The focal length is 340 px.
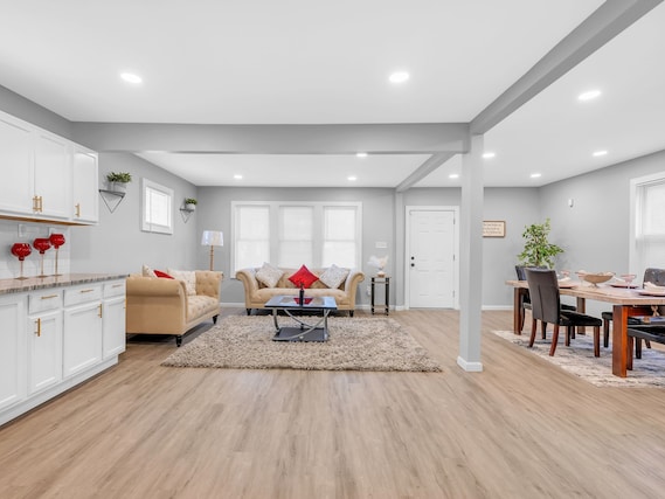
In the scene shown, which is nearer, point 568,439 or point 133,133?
point 568,439

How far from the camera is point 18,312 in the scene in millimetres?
2220

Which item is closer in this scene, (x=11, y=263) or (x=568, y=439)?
(x=568, y=439)

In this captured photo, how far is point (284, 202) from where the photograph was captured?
712 cm

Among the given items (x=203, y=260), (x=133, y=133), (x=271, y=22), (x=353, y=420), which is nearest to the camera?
(x=271, y=22)

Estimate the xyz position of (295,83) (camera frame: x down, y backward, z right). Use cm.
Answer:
(-135, -275, -31)

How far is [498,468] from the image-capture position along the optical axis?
1.94 meters

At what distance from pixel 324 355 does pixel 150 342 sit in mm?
2304

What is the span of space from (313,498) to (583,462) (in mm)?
1585

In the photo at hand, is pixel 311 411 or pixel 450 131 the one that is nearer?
pixel 311 411

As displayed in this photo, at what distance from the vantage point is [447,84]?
2.80 metres

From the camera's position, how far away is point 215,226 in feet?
23.2

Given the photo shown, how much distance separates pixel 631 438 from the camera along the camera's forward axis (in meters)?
2.31

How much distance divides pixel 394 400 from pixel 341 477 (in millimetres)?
1051

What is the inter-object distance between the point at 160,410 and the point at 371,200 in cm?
562

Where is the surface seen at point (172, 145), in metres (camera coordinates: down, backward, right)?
(-1.12, -3.58, -1.72)

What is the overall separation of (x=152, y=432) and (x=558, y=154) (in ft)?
18.7

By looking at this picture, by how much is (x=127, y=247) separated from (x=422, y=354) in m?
4.08

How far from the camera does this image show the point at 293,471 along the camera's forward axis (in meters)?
1.84

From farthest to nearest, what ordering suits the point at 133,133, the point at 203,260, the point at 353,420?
the point at 203,260 > the point at 133,133 > the point at 353,420

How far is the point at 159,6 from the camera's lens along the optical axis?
1865 millimetres

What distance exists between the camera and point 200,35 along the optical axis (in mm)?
2134

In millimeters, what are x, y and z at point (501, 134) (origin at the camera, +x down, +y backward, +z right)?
(-1335, -4061, 1966)
